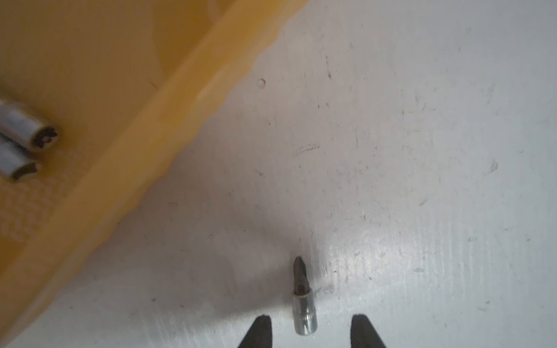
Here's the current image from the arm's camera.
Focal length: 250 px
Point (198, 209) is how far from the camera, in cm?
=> 11.0
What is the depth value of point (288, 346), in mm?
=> 122
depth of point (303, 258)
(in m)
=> 0.118
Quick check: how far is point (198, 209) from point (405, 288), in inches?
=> 4.3
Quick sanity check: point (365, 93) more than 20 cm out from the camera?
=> No.
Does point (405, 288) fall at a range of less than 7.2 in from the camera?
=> Yes.
